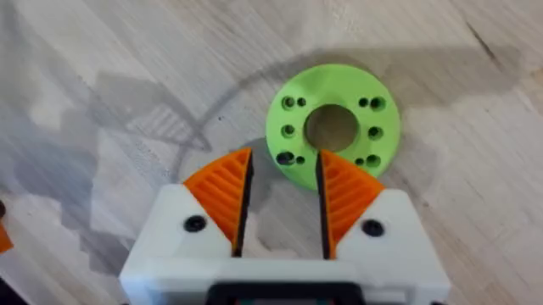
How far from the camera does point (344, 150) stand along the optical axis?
21.8 cm

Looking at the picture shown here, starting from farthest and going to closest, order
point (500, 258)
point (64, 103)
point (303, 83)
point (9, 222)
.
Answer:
point (9, 222) → point (64, 103) → point (500, 258) → point (303, 83)

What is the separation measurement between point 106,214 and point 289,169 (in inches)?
6.72

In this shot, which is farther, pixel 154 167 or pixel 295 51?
pixel 154 167

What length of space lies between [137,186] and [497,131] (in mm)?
277

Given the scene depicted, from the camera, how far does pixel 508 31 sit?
0.650ft

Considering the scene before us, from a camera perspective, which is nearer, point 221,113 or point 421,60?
point 421,60

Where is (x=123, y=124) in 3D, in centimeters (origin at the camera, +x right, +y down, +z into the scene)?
(-12.2, -1.9, 25.0)

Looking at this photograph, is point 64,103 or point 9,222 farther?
point 9,222

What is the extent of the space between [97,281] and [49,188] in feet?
0.318

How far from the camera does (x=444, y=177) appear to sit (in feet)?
0.735

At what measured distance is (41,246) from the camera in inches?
11.42

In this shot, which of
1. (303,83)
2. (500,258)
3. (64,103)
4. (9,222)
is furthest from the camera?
(9,222)

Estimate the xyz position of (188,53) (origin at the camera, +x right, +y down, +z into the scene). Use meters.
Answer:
(-0.064, -0.070, 0.230)

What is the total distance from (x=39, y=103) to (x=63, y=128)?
0.028 m

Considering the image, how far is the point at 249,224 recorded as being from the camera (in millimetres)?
254

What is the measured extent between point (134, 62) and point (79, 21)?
0.171ft

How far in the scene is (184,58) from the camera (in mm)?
231

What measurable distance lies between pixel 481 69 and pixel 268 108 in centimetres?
14.6

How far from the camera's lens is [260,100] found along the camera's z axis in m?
0.230

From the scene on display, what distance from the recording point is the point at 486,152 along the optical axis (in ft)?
0.709

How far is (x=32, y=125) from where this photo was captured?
26.3 centimetres

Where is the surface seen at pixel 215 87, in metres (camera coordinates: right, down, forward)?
(-0.045, -0.045, 0.233)
